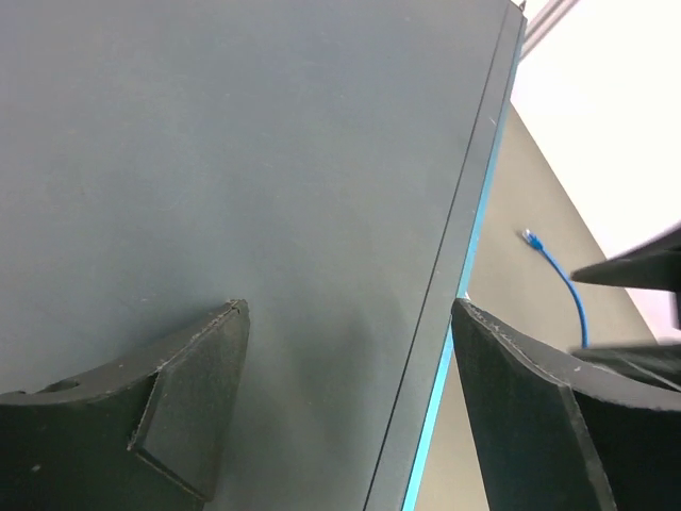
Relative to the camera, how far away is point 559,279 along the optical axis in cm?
68.2

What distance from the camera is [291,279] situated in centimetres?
16.6

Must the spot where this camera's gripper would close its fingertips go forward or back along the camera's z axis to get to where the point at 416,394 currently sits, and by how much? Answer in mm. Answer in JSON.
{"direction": "forward", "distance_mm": 24}

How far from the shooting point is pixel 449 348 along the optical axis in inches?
7.42

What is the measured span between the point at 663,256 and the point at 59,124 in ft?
1.29

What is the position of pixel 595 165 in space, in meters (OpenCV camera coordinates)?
(0.472, -0.171, 0.779)

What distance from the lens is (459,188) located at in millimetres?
224

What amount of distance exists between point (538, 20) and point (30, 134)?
888mm

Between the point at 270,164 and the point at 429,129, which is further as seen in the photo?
the point at 429,129

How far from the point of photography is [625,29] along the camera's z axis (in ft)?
2.25

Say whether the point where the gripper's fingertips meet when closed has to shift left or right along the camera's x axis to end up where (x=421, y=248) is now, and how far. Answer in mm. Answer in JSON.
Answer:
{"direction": "right", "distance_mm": 36}

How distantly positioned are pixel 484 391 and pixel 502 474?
0.067 feet

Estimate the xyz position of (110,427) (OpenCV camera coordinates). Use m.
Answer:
(-0.038, 0.027, 0.065)

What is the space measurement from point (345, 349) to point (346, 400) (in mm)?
19

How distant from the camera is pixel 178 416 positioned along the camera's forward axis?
0.297 ft

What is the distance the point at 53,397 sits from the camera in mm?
65

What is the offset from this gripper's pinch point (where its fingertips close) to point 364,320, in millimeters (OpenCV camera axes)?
(7, 8, 25)

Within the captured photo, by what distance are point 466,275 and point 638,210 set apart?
71.0cm

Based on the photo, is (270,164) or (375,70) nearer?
(270,164)

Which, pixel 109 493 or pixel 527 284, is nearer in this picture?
pixel 109 493

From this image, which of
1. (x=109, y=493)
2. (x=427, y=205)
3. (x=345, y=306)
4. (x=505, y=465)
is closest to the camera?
(x=109, y=493)

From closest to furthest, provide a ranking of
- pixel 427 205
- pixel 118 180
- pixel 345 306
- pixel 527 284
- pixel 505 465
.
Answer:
pixel 505 465 → pixel 118 180 → pixel 345 306 → pixel 427 205 → pixel 527 284

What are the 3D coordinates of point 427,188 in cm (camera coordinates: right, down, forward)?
(4.2, -3.5, 21.4)

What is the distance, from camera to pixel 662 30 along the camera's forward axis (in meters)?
0.65

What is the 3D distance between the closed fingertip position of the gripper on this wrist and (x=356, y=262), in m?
0.04

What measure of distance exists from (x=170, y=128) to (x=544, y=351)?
15.4 cm

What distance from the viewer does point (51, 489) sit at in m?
0.06
